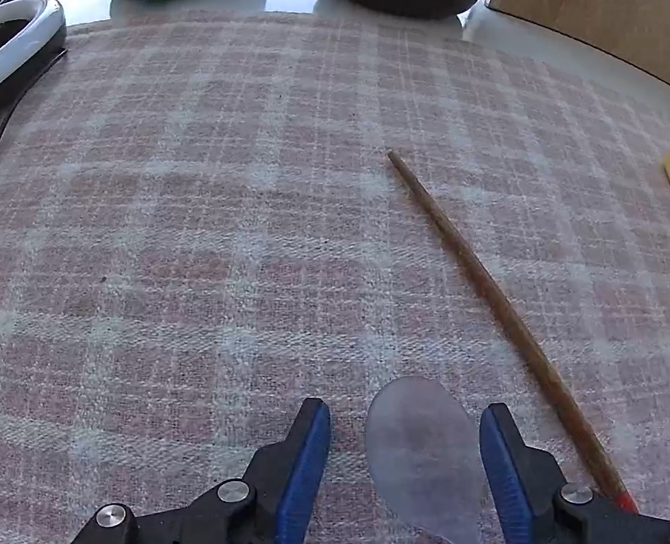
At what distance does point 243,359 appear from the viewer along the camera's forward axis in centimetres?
13.3

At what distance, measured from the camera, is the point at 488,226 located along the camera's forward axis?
179 millimetres

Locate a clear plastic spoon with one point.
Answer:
[425, 456]

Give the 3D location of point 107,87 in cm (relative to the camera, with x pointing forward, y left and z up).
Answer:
(20.9, 14.0, 11.1)

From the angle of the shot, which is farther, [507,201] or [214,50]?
[214,50]

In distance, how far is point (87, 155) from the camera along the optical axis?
0.177m

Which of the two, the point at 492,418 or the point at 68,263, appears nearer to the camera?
the point at 492,418

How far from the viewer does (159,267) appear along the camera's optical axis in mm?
148

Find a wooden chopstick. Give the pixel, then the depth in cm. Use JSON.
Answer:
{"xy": [502, 309], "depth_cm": 15.2}

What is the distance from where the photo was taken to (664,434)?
129 mm

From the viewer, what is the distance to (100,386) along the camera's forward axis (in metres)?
0.121

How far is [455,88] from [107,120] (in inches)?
8.15

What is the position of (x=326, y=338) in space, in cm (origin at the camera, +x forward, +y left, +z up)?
(14.1, 0.3, -2.2)

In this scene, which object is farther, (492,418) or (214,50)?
(214,50)

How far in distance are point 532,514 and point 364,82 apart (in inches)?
9.12

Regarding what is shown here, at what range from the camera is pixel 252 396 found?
12.7cm

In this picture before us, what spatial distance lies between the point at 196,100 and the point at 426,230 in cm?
14.1

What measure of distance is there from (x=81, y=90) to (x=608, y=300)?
313 millimetres

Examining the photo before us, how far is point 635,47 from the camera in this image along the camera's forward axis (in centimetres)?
37.9
